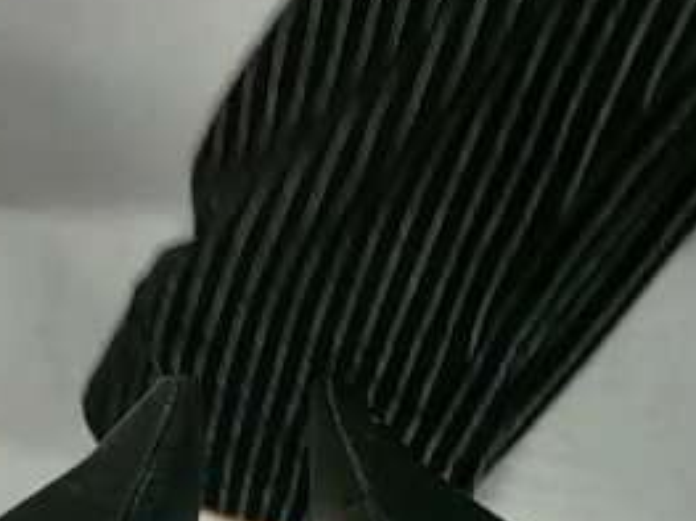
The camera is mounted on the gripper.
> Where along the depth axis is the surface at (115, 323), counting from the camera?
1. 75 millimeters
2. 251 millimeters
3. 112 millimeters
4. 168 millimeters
2
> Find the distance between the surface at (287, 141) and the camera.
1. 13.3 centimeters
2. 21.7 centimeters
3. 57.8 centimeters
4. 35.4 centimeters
2
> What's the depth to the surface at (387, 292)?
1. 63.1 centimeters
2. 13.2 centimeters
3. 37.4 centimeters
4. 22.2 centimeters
4
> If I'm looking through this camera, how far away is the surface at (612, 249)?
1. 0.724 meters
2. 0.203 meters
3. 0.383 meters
2
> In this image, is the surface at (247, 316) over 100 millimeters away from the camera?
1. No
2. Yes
2
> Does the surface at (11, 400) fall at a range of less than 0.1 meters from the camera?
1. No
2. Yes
1
